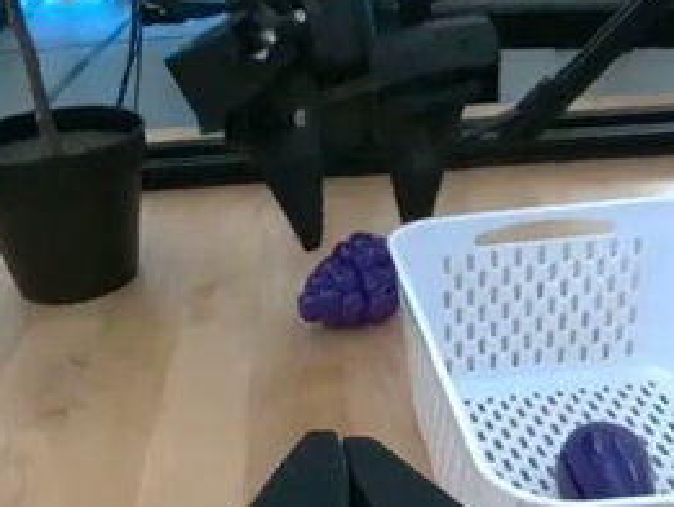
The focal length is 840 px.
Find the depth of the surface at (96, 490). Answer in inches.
around 14.2 inches
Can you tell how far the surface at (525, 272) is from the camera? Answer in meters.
around 0.396 meters
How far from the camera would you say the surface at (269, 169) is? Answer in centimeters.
around 48.1 centimeters
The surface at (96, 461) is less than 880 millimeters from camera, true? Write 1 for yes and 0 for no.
1
